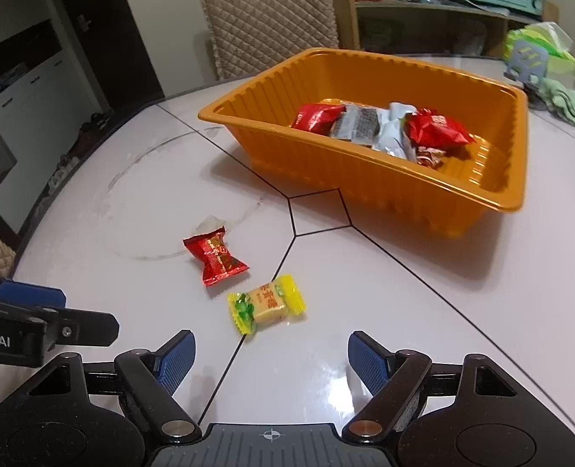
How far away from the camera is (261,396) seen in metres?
0.171

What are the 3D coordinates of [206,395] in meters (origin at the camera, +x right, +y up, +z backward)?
(-0.049, -0.100, -0.175)

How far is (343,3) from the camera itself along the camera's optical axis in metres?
0.794

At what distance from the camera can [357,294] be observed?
0.207m

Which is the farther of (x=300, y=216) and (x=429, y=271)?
(x=300, y=216)

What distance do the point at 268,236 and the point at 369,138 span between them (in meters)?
0.134

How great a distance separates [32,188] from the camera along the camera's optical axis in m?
1.678

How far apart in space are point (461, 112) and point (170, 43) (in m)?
1.241

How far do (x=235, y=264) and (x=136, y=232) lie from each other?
4.98 inches

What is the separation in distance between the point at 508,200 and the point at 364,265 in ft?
0.362

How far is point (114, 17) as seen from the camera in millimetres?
1985

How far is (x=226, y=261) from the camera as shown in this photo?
22.5 cm

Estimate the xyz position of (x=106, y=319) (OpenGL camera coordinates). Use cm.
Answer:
(-10.0, -4.6, -15.1)

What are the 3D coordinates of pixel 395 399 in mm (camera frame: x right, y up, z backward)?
(26, -39, -66)

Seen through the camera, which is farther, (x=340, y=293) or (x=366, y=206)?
(x=366, y=206)

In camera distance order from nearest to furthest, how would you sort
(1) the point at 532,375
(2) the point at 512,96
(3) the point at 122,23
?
1. (1) the point at 532,375
2. (2) the point at 512,96
3. (3) the point at 122,23

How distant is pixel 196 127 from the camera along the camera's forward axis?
410 millimetres

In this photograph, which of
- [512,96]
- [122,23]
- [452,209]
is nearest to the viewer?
[452,209]

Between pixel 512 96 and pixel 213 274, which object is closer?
pixel 213 274

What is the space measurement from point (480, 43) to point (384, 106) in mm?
1009

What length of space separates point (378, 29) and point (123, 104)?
252.3 centimetres

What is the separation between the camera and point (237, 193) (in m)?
0.297

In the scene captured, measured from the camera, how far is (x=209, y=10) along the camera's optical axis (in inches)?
33.55
